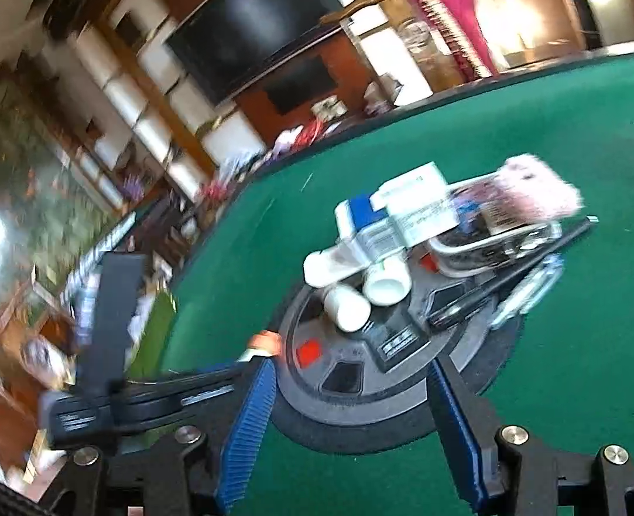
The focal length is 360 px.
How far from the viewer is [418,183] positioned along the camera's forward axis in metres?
0.233

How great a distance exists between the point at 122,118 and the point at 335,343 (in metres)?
3.391

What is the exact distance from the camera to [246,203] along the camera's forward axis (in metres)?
0.680

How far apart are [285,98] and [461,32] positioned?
1621 millimetres

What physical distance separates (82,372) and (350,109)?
236.0 cm

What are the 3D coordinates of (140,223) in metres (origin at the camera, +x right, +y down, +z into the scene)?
(-0.911, -0.185, 1.705)

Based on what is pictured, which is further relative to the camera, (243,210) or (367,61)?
(367,61)

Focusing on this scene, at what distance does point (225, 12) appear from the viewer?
6.086 feet

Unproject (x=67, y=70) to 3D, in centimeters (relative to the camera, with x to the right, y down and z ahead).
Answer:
(-243.5, -180.3, 249.8)

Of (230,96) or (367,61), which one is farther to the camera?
(230,96)

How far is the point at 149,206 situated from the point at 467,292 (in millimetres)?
1935

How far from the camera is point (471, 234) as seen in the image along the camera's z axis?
23.7 cm

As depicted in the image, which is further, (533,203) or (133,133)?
(133,133)

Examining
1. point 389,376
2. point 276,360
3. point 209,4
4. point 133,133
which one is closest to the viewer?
point 389,376

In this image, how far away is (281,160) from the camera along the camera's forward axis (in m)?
0.721

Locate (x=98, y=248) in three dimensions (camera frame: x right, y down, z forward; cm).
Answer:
(-134.1, -7.2, 192.5)

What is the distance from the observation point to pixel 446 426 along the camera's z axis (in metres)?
0.085

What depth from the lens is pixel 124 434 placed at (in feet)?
0.514

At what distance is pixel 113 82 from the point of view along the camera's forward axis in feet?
8.071

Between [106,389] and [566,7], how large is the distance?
2.054m

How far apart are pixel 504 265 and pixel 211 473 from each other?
0.224 metres

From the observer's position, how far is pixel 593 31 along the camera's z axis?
1.050 metres

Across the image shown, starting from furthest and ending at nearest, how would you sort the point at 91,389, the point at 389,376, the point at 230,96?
the point at 230,96 > the point at 389,376 > the point at 91,389
